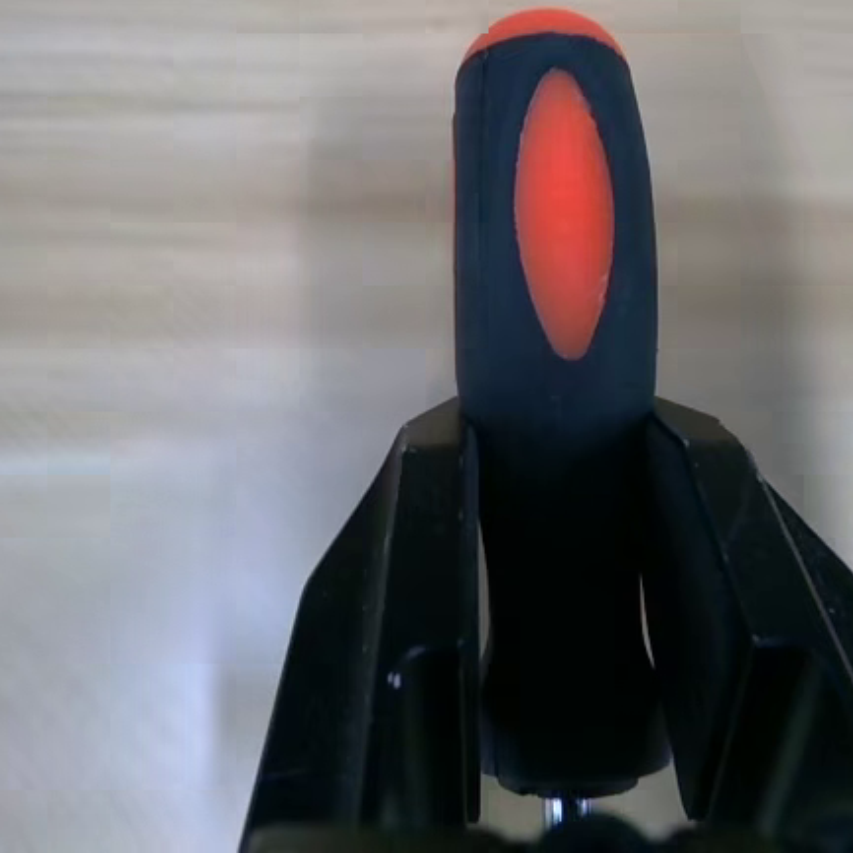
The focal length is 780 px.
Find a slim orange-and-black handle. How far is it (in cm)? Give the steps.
Location: (552, 174)
Edges: (550, 10), (565, 794)
Apparent size = √((565 − 550)² + (794 − 10)²) = 784 px
Physical size ≈ 8.7 cm
Depth = focal length × physical size ÷ apparent size = 780 × 8.7 ÷ 784 = 8.7 cm
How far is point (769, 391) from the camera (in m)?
0.124
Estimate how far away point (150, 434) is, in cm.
11.9
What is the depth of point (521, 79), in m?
0.089
